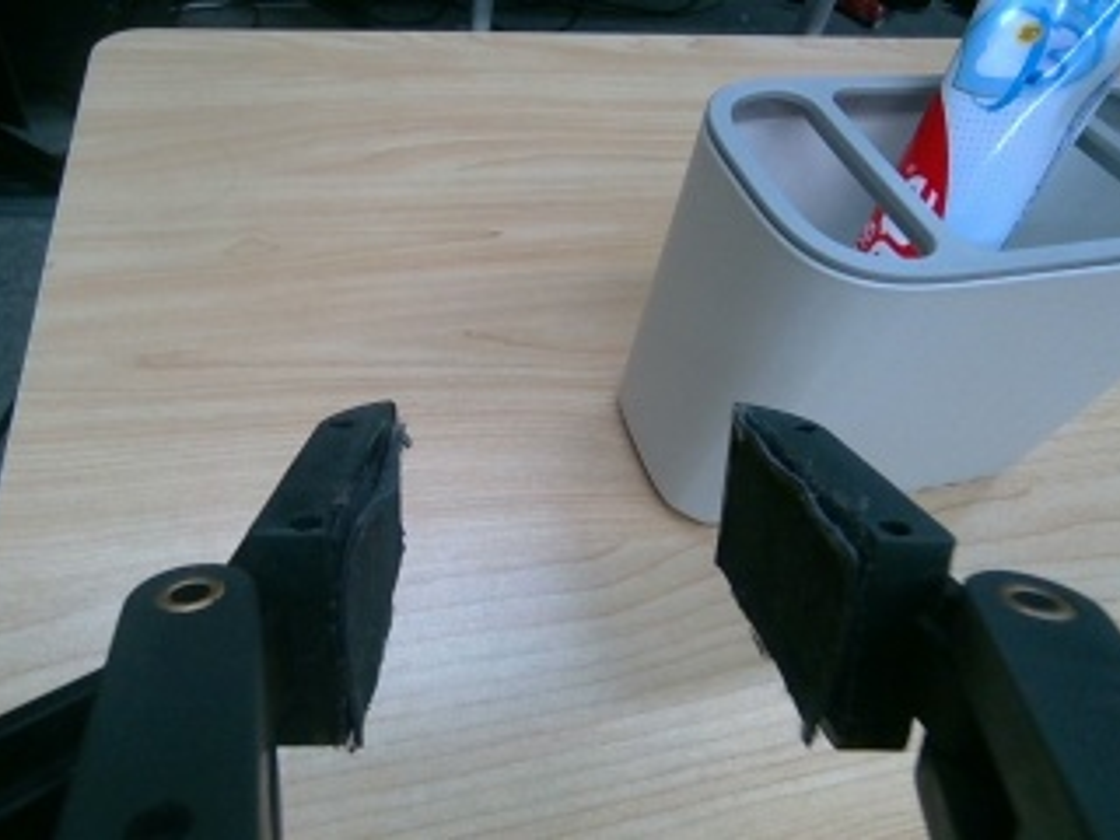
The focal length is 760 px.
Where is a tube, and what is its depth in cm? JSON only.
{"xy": [1016, 106], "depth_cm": 18.7}
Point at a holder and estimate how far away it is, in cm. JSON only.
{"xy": [869, 334], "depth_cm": 17.0}
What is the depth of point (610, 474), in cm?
25.7
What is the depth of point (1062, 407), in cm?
23.1
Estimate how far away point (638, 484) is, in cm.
25.5
